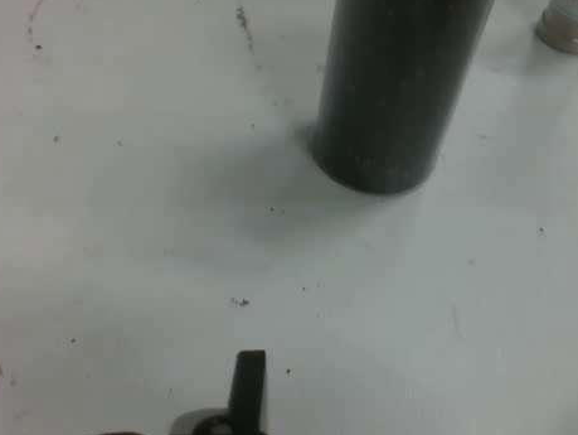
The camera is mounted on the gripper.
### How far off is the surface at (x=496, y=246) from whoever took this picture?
36.1 cm

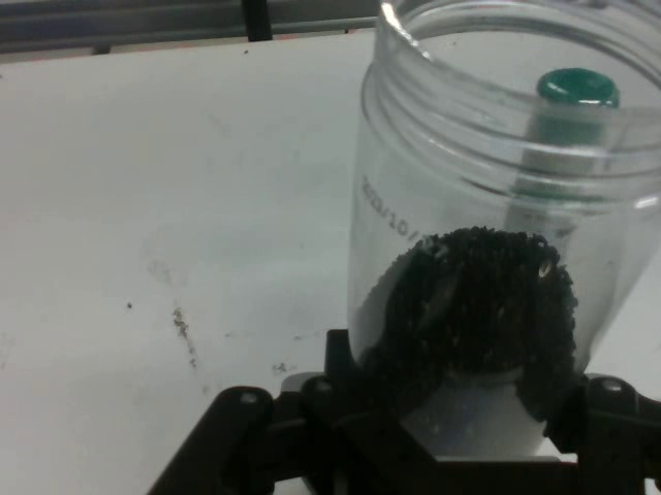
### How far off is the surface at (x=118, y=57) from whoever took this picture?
51.0 cm

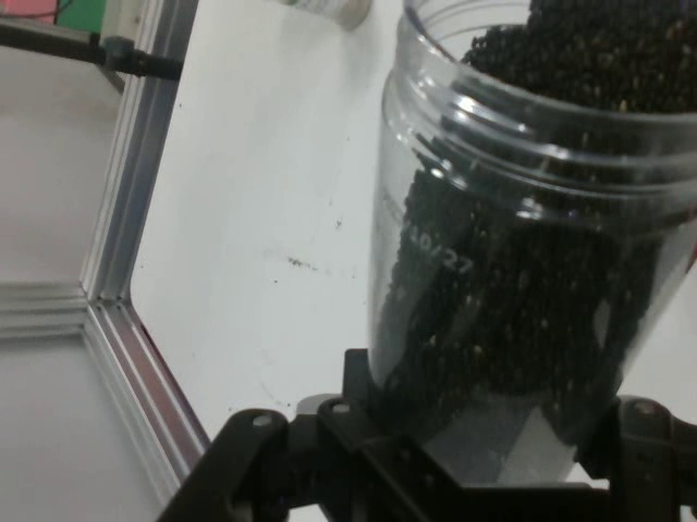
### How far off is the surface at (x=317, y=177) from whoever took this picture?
50.5 cm

